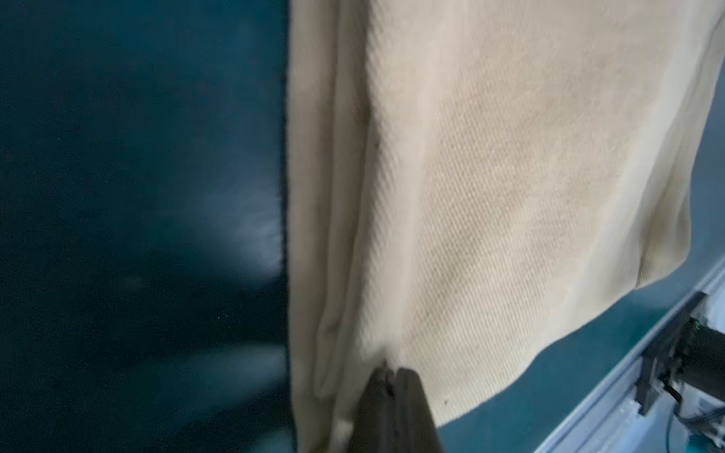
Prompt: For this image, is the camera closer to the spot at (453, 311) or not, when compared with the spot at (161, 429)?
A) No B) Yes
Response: A

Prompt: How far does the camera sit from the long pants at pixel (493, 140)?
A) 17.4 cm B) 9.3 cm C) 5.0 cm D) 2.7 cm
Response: B

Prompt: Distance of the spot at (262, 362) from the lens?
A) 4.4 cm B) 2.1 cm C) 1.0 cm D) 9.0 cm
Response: D

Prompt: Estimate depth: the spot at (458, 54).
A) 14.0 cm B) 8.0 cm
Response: B

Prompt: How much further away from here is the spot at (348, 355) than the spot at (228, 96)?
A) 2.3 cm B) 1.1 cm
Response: A

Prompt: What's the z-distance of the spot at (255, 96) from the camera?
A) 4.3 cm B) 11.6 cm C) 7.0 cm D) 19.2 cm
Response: C

